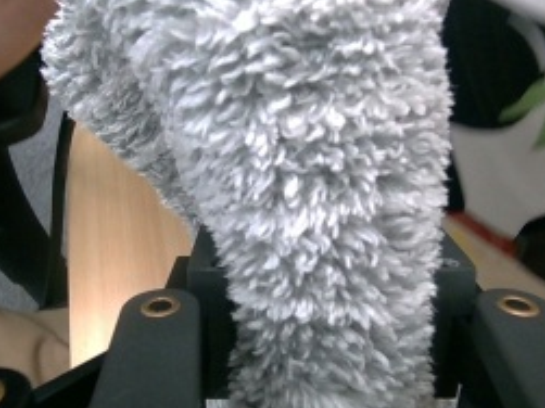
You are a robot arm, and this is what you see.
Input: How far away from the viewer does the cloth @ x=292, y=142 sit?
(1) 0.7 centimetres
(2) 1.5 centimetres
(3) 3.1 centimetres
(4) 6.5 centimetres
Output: 4
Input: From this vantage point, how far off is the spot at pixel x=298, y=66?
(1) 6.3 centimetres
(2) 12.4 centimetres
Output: 1
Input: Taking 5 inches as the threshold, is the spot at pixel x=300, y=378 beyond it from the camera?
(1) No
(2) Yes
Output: 1
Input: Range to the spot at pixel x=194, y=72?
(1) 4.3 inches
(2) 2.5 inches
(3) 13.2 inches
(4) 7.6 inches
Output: 2
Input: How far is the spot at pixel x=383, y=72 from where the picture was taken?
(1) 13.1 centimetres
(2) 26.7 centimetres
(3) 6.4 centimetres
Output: 3
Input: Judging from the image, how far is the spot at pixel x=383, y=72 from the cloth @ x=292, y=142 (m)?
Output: 0.016 metres
